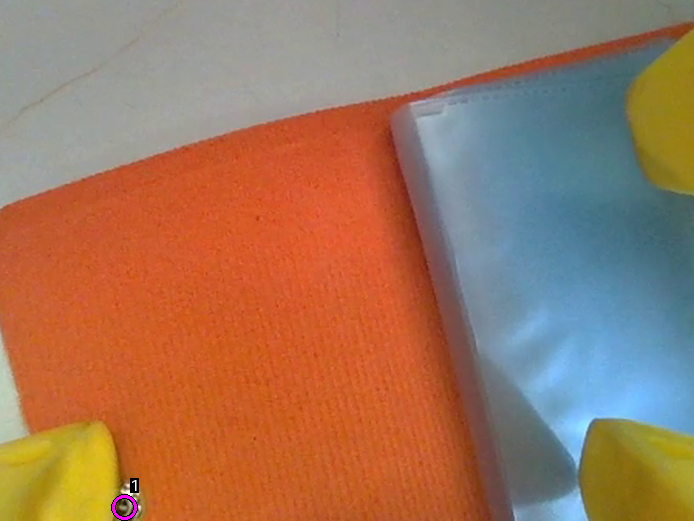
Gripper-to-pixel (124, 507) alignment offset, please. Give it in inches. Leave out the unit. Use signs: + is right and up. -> [-1.4, -0.4]
